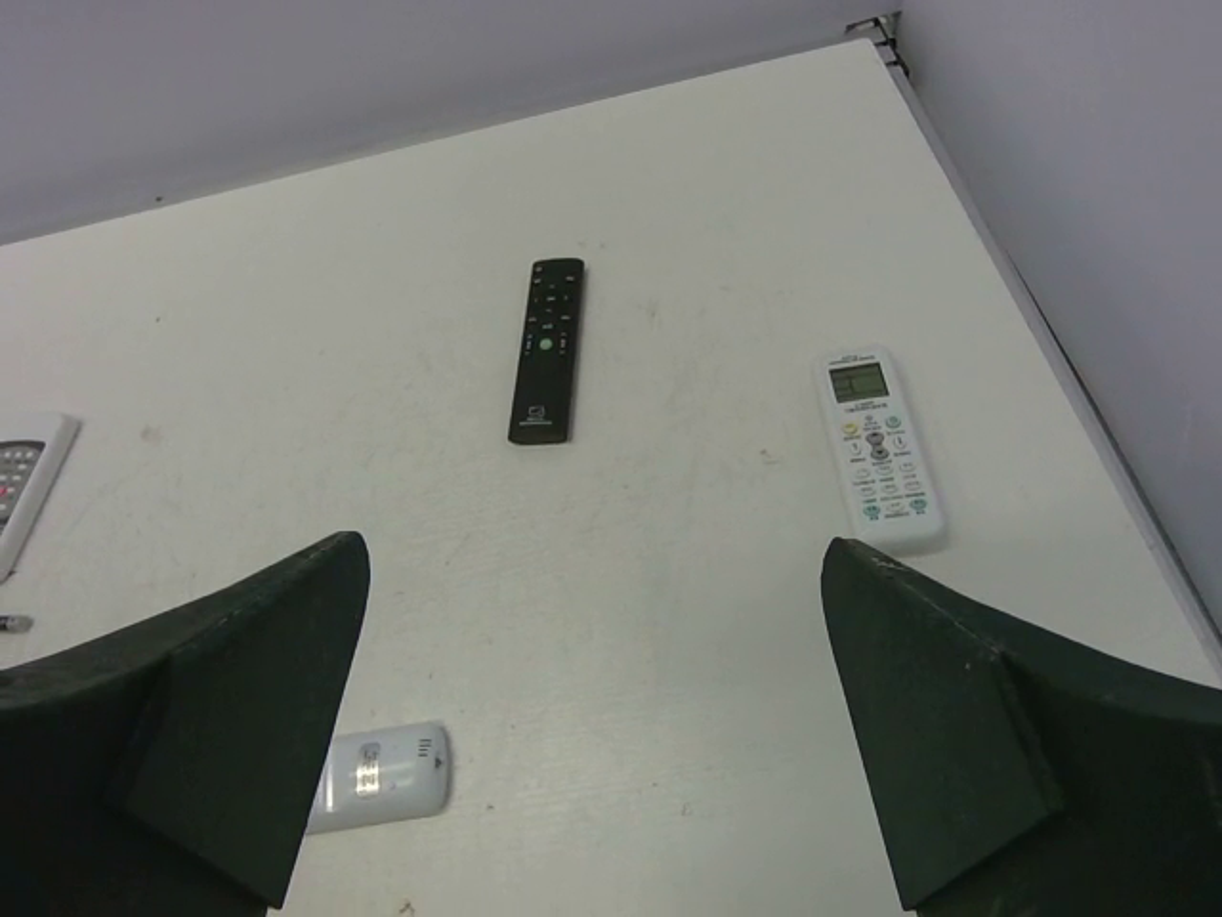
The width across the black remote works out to 4 cm.
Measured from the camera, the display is 45 cm away.
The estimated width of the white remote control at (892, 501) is 5 cm.
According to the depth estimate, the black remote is 49 cm from the camera.
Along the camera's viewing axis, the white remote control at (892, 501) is 41 cm out.
